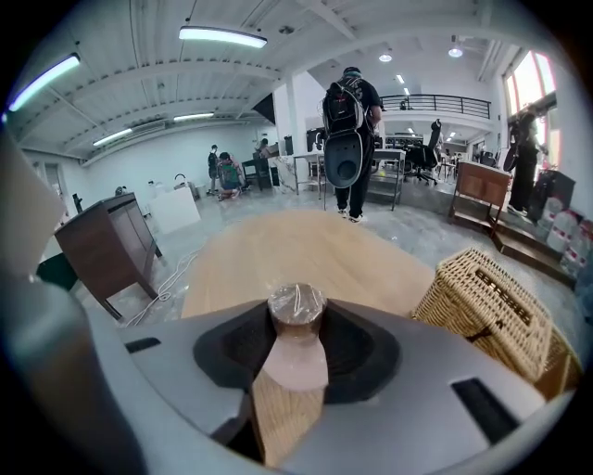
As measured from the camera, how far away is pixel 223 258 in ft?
1.201

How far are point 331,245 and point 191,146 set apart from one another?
246.14 inches

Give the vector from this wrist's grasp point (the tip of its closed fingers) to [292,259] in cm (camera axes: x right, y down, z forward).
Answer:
(-0.6, 0.8, 23.3)

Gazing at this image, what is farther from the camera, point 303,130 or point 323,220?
point 303,130

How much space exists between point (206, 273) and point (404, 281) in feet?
1.511

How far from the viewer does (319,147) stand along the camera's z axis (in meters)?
2.410

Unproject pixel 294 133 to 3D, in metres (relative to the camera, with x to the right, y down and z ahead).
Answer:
(-0.075, -2.354, 2.838)

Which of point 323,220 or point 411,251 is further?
point 411,251

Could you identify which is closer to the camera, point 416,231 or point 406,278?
point 406,278

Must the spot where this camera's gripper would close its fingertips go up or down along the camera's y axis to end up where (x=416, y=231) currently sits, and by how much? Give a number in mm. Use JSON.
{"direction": "up", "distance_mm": 86}

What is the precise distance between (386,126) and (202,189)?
9.297 metres

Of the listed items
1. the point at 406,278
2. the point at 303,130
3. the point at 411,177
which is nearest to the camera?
the point at 406,278

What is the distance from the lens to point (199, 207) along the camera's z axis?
314.7 centimetres

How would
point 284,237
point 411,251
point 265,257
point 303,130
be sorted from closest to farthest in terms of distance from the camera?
point 265,257
point 284,237
point 411,251
point 303,130

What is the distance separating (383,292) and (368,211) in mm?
1799

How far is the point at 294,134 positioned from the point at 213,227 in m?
2.705

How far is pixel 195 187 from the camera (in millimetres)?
4334

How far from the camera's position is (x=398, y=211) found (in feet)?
5.547

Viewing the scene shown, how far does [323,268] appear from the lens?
0.303 m

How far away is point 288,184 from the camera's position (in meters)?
3.180

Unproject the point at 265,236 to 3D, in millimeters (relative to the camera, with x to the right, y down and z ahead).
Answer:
(-106, 5, 456)

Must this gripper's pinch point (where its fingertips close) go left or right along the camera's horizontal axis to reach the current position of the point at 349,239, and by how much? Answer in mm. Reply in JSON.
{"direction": "right", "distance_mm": 156}

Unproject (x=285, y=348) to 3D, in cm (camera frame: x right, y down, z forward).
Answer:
(-1.7, 16.6, 17.0)

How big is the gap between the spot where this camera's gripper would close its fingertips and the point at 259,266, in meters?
0.238

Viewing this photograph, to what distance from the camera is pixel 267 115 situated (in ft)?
13.244

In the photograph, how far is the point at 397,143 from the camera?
553.0cm

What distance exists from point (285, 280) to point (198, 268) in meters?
0.251
